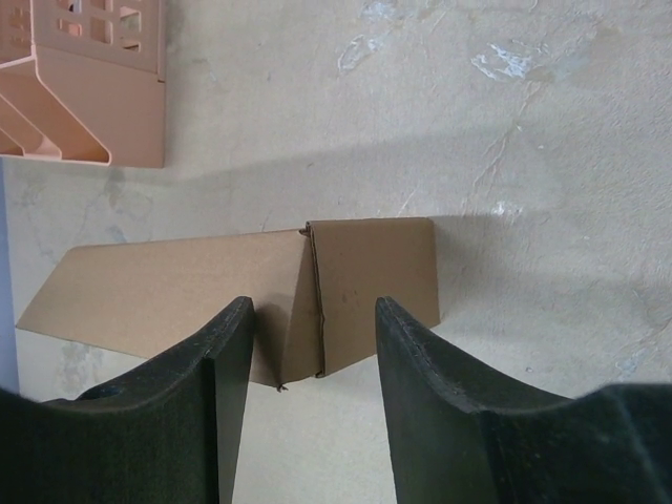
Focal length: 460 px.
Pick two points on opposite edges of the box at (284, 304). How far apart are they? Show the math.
Real size ≈ 20.5 cm
Edge pixels: (34, 332), (437, 288)
Size in the image = √((437 - 34)² + (332 - 288)²) = 405 px
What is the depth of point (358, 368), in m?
0.254
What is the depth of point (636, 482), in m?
0.033
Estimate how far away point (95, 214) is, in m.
0.427
